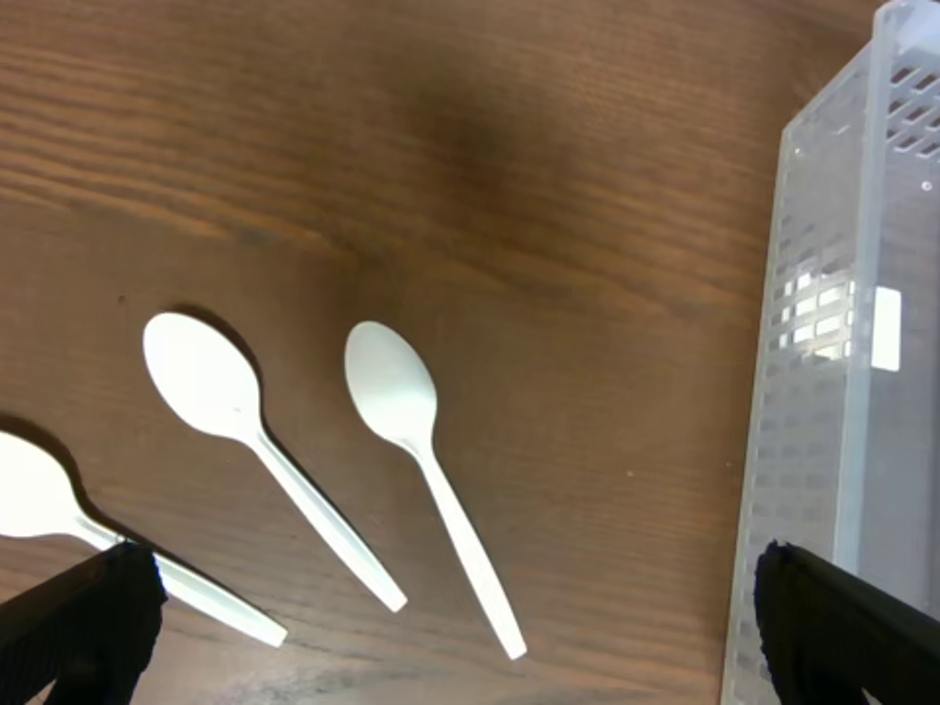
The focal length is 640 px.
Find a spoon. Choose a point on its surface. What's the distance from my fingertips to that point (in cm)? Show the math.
Where the fingertips would meet: at (444, 578), depth ≈ 9.5 cm
Spoon: at (388, 375), depth ≈ 30.1 cm
Forward = object depth - fingertip depth = 30.1 - 9.5 = 20.6 cm
Right of the fingertips ≈ -2.8 cm
Down from the fingertips ≈ -2.4 cm
Distance = √(forward² + right² + down²) = √(20.6² + (-2.8)² + (-2.4)²) = 20.9 cm
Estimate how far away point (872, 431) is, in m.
0.325
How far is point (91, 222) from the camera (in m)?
0.302
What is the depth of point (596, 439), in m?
0.313
